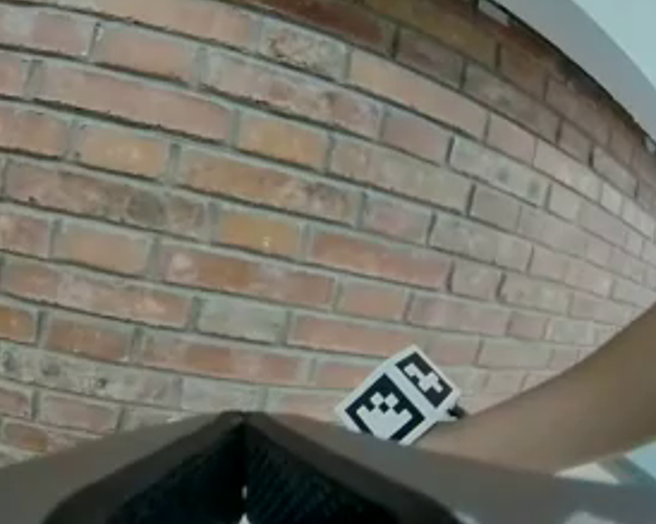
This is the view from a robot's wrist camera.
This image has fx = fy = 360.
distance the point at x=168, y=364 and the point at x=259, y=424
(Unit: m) 0.386
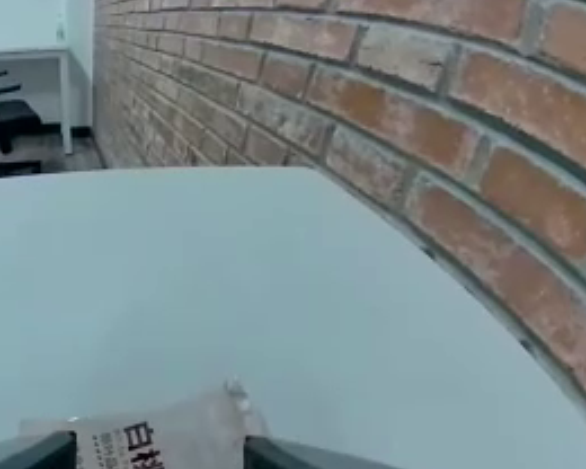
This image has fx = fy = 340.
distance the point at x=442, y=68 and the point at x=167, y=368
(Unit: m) 0.337
